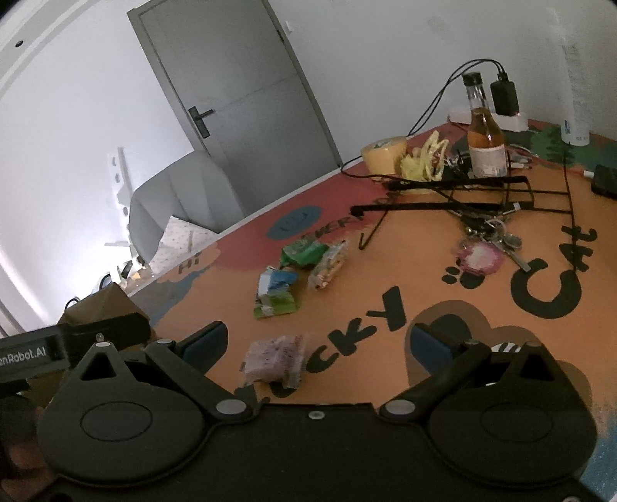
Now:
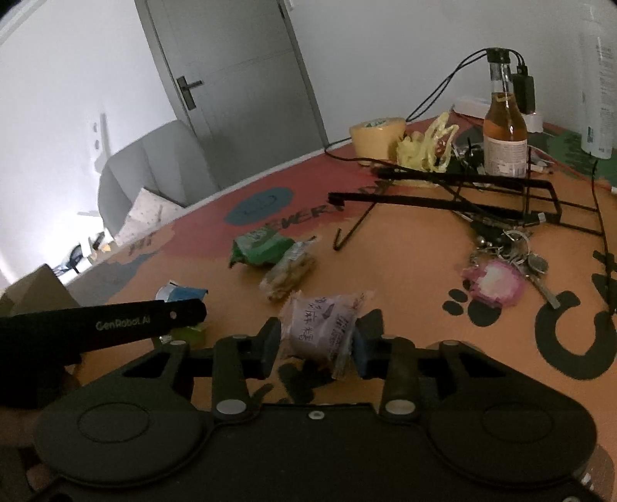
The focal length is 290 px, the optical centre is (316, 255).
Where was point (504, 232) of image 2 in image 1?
[486, 221]
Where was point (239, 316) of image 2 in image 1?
[293, 305]
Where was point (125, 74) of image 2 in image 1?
[138, 108]
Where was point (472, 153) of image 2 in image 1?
[463, 161]
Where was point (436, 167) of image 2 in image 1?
[433, 176]
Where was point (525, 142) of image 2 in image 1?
[502, 146]
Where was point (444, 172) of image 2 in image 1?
[440, 180]
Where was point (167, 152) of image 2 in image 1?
[192, 181]
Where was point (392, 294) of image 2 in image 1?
[405, 275]
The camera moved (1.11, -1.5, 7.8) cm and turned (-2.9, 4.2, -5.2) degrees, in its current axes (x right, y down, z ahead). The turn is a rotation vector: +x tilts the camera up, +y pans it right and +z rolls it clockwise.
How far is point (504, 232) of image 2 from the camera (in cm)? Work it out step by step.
Match in image 1: (486, 221)
Lens distortion: too large to triangulate
Depth by eye: about 18.7 cm
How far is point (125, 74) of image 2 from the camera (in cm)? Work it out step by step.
Match in image 1: (138, 108)
Lens distortion: too large to triangulate
Depth by eye: about 123.4 cm
